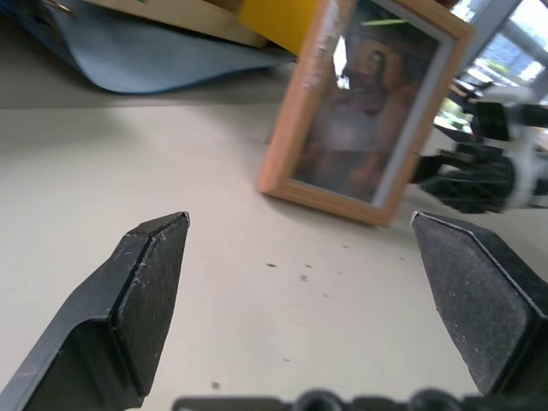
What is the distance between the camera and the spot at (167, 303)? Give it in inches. 3.4 inches.
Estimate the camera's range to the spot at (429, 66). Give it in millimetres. About 273 millimetres.
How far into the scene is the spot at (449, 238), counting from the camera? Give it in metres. I'd estimate 0.087 metres.
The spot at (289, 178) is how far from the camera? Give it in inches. 10.3 inches.
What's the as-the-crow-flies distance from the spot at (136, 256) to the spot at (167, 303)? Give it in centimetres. My estimate is 2.0 centimetres.
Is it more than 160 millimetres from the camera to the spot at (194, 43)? Yep.
